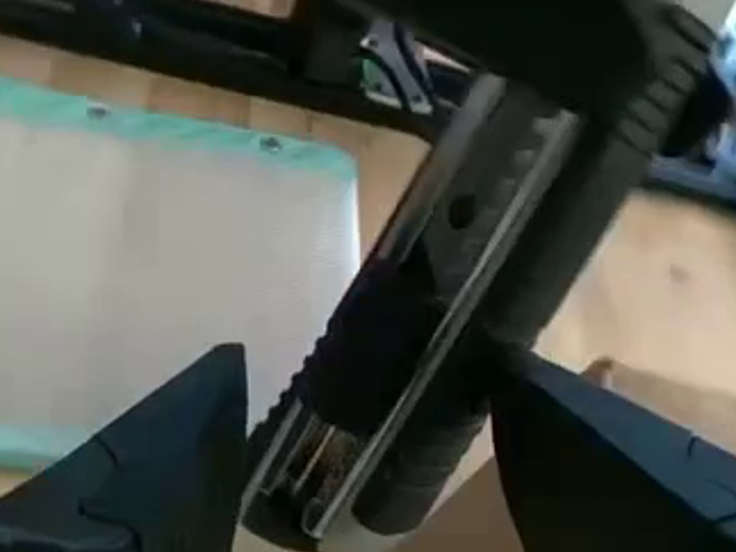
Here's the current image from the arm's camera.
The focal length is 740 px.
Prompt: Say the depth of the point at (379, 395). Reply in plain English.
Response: The distance between the lens and the point at (379, 395) is 4.2 in.

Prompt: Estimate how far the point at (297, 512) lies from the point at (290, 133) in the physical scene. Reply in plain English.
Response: Going straight from the point at (290, 133) to the point at (297, 512) covers 16.1 in.

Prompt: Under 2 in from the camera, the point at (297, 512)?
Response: no

